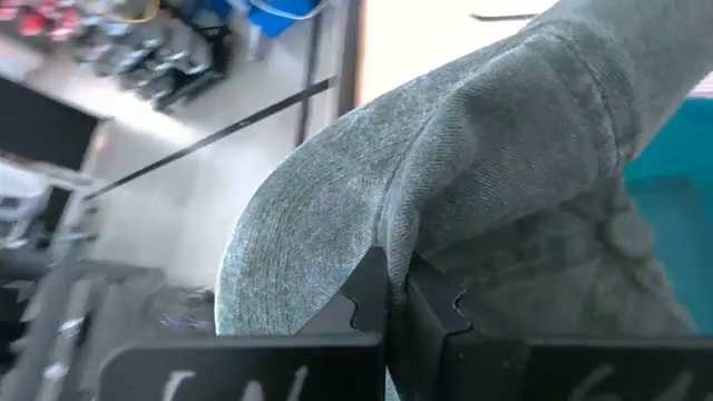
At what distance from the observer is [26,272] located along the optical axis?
72.16 inches

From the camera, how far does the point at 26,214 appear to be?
117.79 inches

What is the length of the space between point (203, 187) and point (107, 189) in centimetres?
179.9

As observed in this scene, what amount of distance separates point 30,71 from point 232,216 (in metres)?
2.800

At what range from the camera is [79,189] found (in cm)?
343.0

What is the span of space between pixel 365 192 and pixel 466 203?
0.033 meters

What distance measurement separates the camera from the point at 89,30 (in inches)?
105.62

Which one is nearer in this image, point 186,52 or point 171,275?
point 171,275

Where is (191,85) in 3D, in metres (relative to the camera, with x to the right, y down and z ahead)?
(-1.410, -0.997, 2.997)

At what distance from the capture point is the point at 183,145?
9.504 feet

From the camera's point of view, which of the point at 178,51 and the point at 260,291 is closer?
the point at 260,291

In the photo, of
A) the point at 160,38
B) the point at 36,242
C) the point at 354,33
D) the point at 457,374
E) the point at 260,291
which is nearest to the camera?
the point at 457,374

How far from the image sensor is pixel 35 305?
1.770 meters

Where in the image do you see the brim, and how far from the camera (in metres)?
[301, 223], 0.124 metres

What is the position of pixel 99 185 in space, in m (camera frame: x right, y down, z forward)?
(-2.682, -0.195, 3.684)

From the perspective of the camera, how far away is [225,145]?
8.178ft

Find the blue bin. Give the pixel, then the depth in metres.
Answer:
[670,177], 0.216 metres

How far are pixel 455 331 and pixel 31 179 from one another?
4.183m

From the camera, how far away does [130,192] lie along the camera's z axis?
3.272 meters
